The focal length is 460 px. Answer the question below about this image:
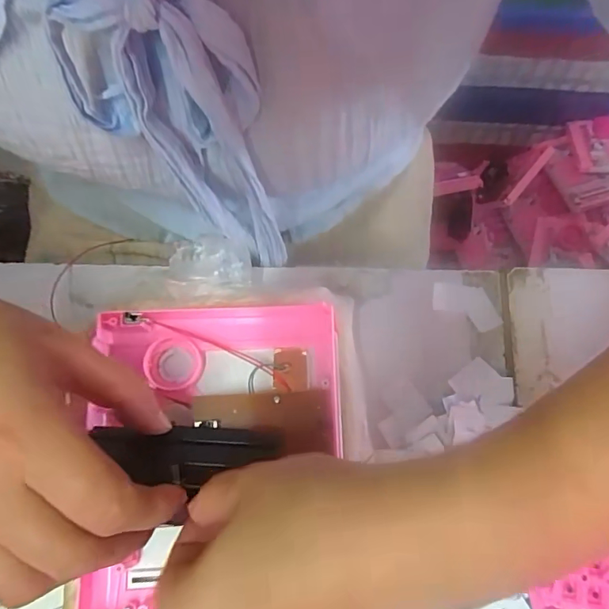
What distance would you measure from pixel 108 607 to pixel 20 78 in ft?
0.82

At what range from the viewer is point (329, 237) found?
404mm

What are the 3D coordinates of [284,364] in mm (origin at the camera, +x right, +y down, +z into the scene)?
(-9, 37, 271)

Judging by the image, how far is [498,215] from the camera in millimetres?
927

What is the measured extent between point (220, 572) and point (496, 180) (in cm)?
96.6

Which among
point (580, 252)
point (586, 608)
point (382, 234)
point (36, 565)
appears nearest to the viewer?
point (36, 565)

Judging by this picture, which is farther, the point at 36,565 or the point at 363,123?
the point at 363,123

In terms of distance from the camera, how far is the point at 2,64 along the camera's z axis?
227 millimetres

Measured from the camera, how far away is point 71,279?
0.34m

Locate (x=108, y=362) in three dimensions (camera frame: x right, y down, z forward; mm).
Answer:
(-83, 27, 212)

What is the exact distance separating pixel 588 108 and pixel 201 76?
925 mm

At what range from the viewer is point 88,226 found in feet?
1.32

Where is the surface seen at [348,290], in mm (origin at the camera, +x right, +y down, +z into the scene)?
(33, -8, 319)

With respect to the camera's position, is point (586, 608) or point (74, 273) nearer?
point (586, 608)

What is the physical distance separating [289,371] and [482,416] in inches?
4.95

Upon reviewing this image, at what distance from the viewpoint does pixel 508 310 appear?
303 mm

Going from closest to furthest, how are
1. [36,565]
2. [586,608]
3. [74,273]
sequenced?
1. [36,565]
2. [586,608]
3. [74,273]

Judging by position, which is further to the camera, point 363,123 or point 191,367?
point 191,367

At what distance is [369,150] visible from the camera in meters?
0.27

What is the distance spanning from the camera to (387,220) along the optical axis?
422mm

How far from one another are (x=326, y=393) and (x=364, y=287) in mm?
94

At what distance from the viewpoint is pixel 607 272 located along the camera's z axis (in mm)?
308

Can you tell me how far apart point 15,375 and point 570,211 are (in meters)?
0.92
